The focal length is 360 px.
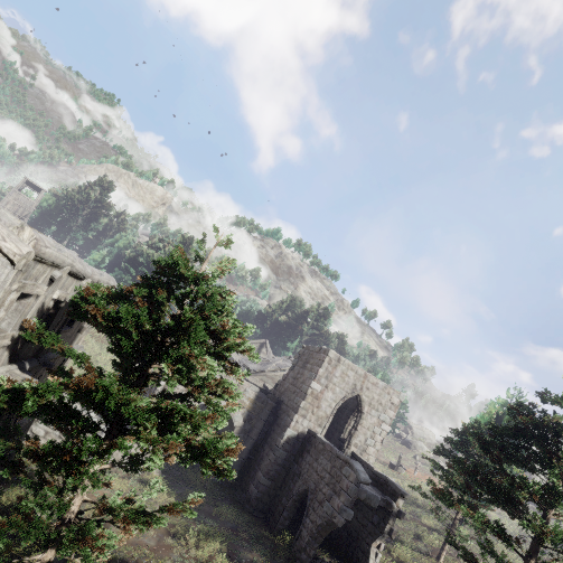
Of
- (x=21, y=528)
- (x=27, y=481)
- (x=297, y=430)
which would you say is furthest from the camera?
(x=297, y=430)

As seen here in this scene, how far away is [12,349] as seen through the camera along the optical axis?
804 cm

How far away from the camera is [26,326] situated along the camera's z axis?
774 centimetres

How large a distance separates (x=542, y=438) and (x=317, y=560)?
11.0m

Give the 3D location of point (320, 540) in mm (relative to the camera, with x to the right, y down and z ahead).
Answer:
(1650, 10967, 14510)

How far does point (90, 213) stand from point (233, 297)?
57.2 meters

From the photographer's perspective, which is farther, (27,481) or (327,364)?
(327,364)

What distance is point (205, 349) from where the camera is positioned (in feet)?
29.6

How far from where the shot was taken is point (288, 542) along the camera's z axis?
53.5 feet

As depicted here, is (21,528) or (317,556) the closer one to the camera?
(21,528)

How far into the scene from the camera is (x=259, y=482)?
19013 millimetres

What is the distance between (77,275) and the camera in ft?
31.5

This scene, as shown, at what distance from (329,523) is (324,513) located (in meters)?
0.69

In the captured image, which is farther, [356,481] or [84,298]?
[356,481]

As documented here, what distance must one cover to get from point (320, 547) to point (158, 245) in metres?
38.0

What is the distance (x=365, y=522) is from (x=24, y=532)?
49.8 ft

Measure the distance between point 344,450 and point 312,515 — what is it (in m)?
5.71

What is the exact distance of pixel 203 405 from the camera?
33.5 meters

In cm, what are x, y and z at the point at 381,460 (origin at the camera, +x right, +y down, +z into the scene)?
(1263, 2291, 4419)

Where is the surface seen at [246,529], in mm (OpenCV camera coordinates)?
(-1656, 11905, 16418)

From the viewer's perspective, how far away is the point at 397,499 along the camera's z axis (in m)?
16.1

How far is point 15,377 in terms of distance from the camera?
7.96m

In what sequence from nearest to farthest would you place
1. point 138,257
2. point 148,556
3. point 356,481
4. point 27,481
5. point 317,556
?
point 27,481 → point 148,556 → point 356,481 → point 317,556 → point 138,257
